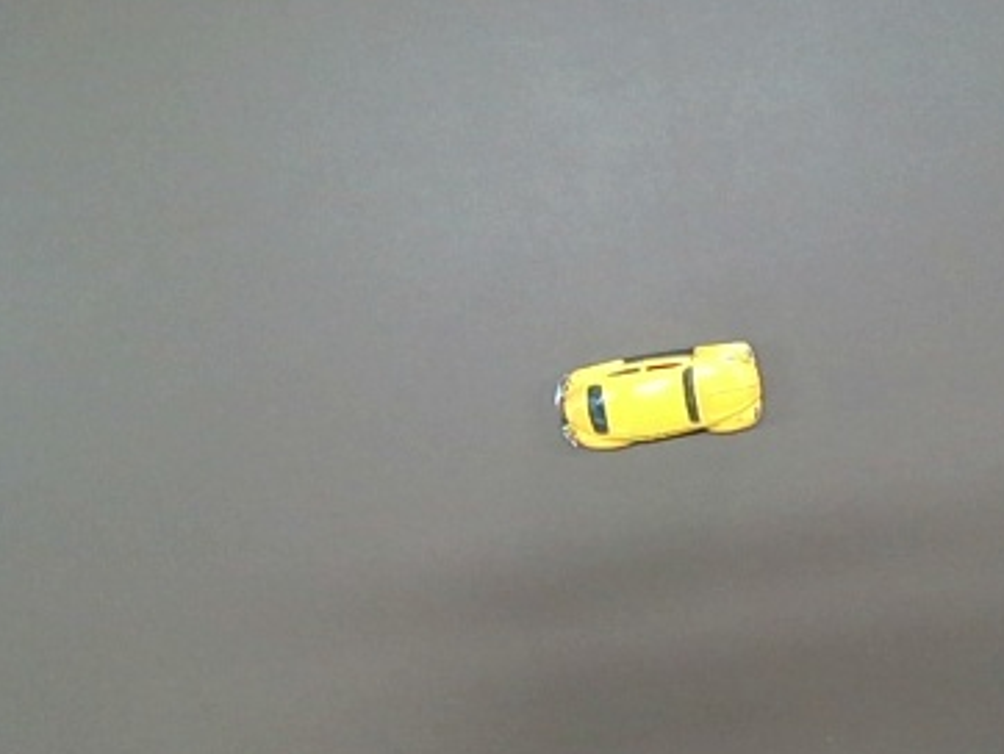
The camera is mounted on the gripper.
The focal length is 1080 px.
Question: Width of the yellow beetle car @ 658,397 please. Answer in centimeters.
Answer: Around 5 centimeters across.

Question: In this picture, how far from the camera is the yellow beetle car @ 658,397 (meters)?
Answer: Roughly 0.57 meters.

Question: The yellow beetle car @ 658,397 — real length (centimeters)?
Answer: My estimate is 11 centimeters.

